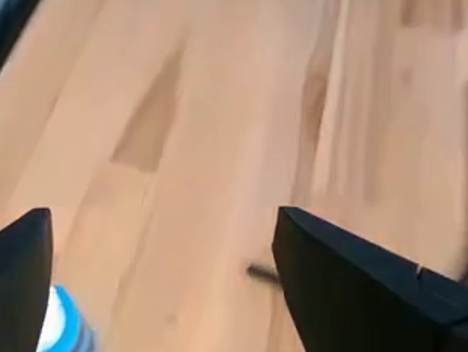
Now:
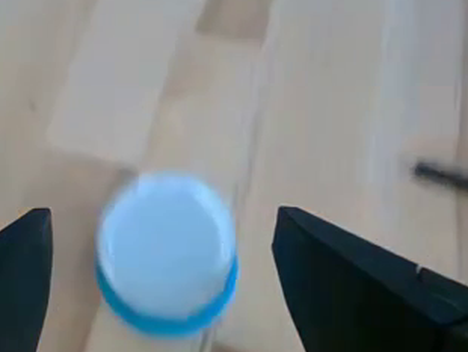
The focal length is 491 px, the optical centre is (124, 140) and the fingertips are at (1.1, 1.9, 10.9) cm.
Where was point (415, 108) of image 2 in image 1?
[255, 225]
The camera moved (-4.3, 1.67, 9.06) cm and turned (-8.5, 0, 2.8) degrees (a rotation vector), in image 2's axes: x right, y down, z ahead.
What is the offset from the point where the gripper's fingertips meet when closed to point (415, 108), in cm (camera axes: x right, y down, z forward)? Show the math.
Match in image 1: (255, 225)
Lens distortion: small
With the camera's turn undone = (255, 225) rotated by (8.5, 0, -2.8) degrees = (255, 145)
Shift in x = 255 - 415 = -160 px
Pixels from centre = 255 - 124 = 131 px
Depth = (focal length * move right - pixels from centre * move ahead) / shift = (491 * (-4.3) - 131 * 9.06) / (-160) = (-2111.3 - 1186.86) / (-160) = -3298.16 / (-160) = 20.6 cm
Right of the camera = (x - centre x) * depth / focal length = (415 - 124) * 20.6 / 491 = 12.2 cm
Down from the camera = (y - centre y) * depth / focal length = (108 - 140) * 20.6 / 491 = -1.3 cm
Offset = (right, down, depth) - fingertips = (12.2, -1.3, 20.6) - (1.1, 1.9, 10.9) = (11.1, -3.2, 9.7) cm
Between the fingers? no
